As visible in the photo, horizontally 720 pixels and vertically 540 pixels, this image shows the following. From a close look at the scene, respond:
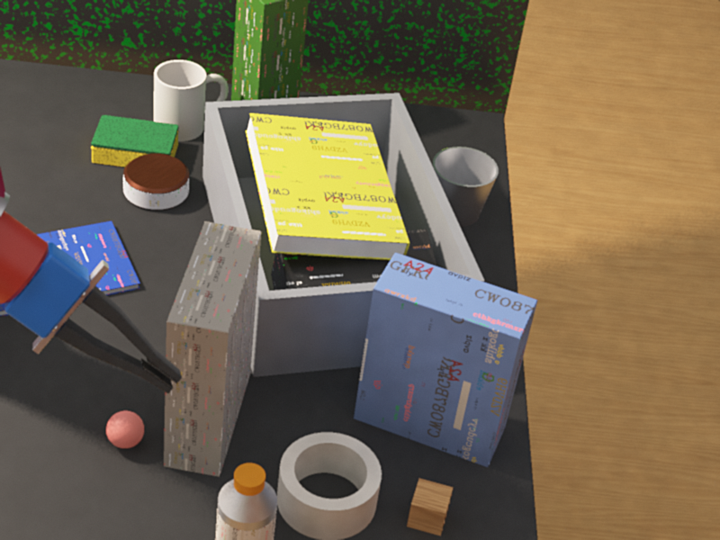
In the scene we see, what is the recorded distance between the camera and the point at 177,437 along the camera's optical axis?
1.431 metres

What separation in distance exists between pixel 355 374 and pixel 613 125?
82.71 inches

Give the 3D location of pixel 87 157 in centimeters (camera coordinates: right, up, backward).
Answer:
(-36.8, 15.2, -185.7)

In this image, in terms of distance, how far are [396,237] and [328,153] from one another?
6.46 inches

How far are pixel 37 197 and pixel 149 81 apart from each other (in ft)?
1.023

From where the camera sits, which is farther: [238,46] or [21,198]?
[238,46]

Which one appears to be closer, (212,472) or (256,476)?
(256,476)

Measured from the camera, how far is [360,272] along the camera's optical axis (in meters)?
1.614

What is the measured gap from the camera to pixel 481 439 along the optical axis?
148.9 centimetres

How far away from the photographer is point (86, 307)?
5.367 ft

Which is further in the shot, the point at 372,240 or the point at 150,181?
the point at 150,181

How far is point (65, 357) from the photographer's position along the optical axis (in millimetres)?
1570

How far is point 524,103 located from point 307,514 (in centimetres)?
232.4

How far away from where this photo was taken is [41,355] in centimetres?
156.8

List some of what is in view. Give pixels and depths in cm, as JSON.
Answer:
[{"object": "sponge", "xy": [131, 139], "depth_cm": 184.0}, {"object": "block", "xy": [429, 507], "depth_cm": 141.4}]

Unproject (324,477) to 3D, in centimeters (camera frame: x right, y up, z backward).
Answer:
(-3.8, -22.3, -147.7)

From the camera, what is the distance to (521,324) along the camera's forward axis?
1.399m

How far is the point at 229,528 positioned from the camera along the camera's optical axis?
132.8 centimetres
